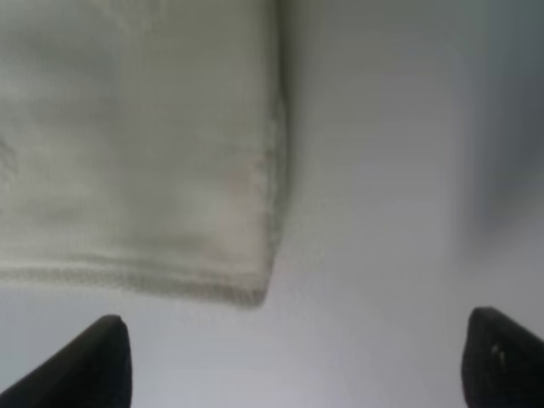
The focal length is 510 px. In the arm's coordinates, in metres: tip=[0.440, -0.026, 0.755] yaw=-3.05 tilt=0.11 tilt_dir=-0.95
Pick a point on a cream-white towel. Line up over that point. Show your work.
Cream-white towel: at (137, 170)
Going straight down, the gripper lands at: (292, 297)
Gap right in the image ≈ -0.040 m
Gap up in the image ≈ 0.036 m
Image right, in the arm's axes = (cos(yaw), sin(yaw)) = (cos(-3.05), sin(-3.05)) = (-0.996, -0.091)
Image up, in the arm's axes = (-sin(yaw), cos(yaw)) = (0.091, -0.996)
Move = gap right * image right + gap up * image up = -0.040 * (-0.996, -0.091) + 0.036 * (0.091, -0.996) = (0.043, -0.032) m
Goal = tip + move = (0.440, -0.026) + (0.043, -0.032) = (0.483, -0.058) m
Distance to move = sqrt(0.043^2 + (-0.032)^2) = 0.054 m
Lined up before moving (within 0.02 m)? 0.054 >= 0.02, so no
